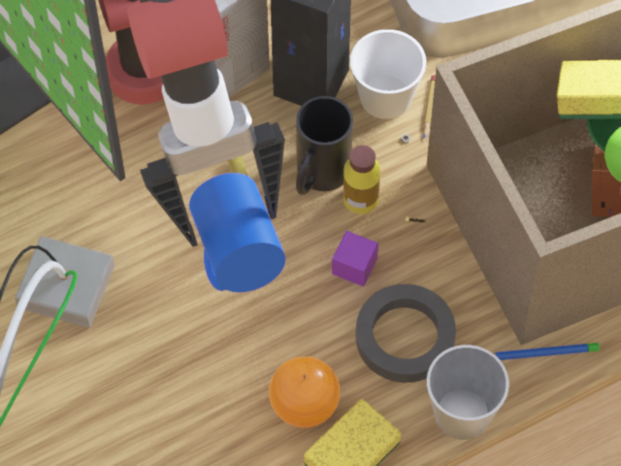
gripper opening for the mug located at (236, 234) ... 0.07 m
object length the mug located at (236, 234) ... 0.12 m
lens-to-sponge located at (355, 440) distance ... 2.17 m
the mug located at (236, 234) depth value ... 1.97 m
